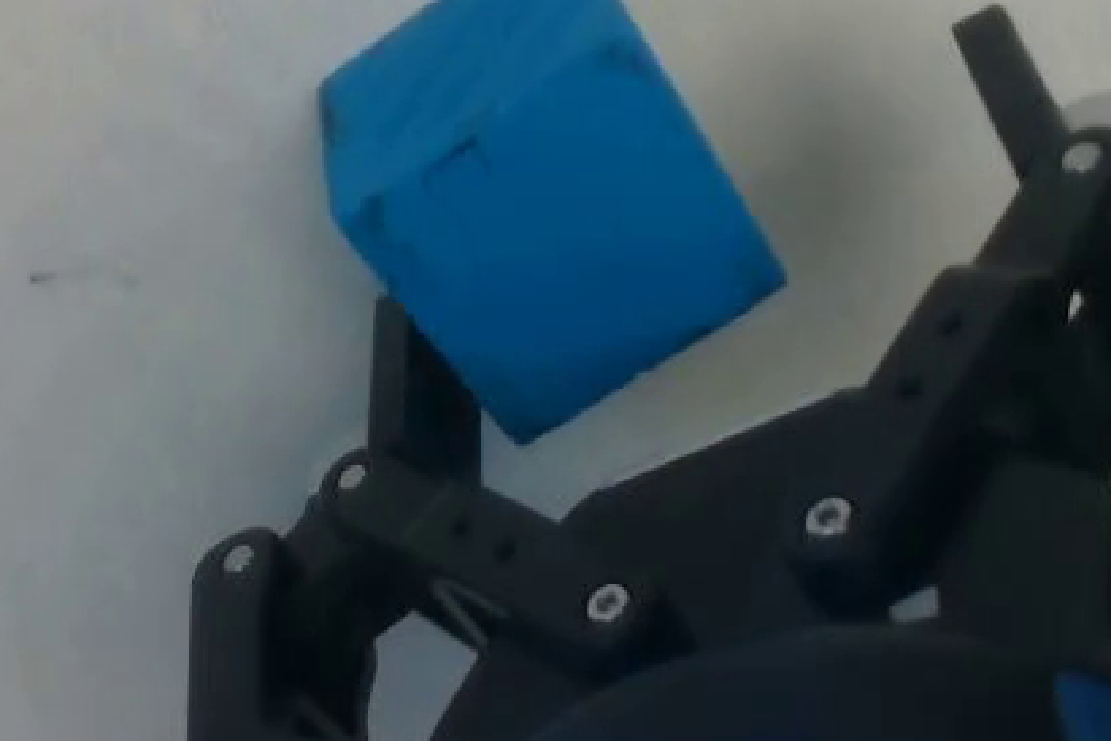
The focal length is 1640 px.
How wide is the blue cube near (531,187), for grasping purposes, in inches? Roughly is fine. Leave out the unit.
2
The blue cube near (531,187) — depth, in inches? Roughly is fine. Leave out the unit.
9
